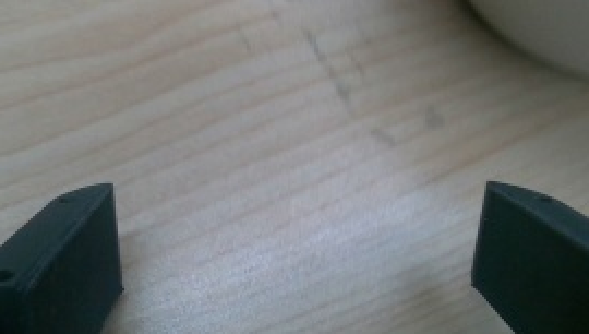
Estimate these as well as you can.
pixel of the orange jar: No orange jar visible.
